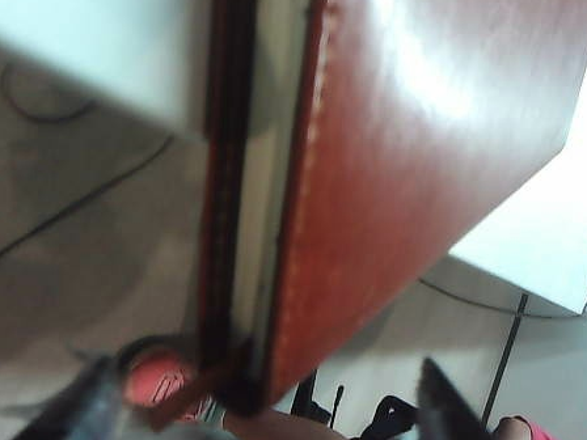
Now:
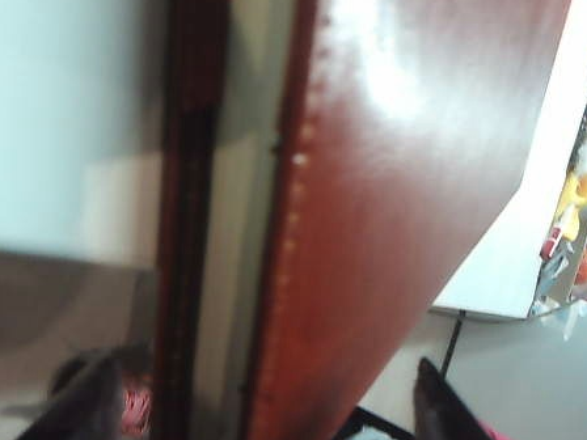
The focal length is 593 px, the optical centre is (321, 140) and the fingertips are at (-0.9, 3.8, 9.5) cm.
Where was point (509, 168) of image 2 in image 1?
[541, 130]
